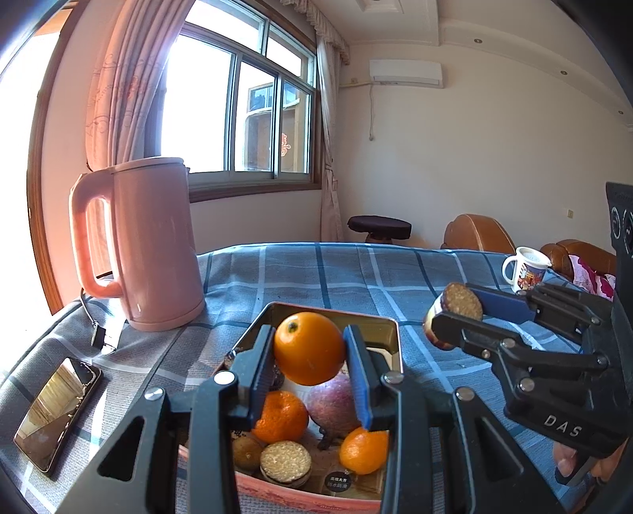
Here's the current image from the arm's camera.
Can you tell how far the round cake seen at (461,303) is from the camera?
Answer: about 12.3 cm
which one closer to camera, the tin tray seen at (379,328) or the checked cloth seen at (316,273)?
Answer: the tin tray
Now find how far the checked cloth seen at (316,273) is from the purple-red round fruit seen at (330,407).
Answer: about 28.4 cm
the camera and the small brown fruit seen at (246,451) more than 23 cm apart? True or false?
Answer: false
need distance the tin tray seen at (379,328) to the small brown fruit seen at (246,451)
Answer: about 18.9 cm
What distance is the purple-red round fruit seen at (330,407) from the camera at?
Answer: about 14.8 cm
